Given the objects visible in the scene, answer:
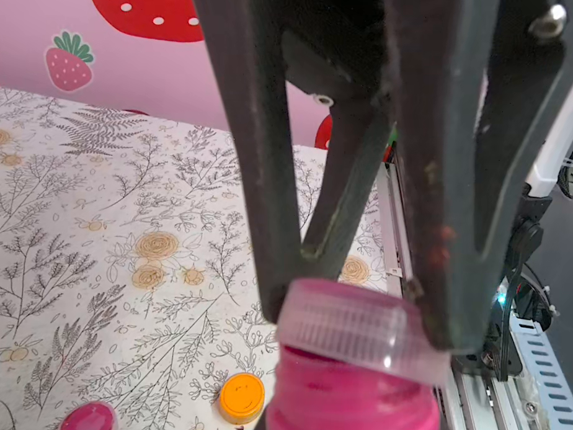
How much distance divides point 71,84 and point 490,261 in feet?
2.42

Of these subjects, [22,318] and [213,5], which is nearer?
[213,5]

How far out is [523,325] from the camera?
0.41 metres

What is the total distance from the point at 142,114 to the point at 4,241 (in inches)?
12.33

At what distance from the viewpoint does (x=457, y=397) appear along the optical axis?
0.36 meters

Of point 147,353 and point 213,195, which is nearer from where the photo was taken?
point 147,353

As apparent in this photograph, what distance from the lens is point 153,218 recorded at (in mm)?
483

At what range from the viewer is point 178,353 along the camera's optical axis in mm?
367

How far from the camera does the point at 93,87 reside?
0.69 meters

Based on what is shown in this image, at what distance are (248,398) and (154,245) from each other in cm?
18.5

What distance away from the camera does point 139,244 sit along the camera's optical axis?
0.45 metres

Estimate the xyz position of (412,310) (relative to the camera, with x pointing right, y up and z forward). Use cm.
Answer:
(2.2, -1.6, 7.1)

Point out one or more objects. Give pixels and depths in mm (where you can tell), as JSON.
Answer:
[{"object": "orange cap", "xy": [240, 398], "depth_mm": 335}, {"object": "translucent lid", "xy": [357, 327]}]

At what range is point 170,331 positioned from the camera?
0.38 metres

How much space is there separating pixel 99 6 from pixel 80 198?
0.917 ft

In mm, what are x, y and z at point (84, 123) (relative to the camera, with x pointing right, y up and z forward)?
(-256, 116, 605)

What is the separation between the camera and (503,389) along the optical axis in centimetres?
35.7

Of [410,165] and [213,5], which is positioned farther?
[213,5]
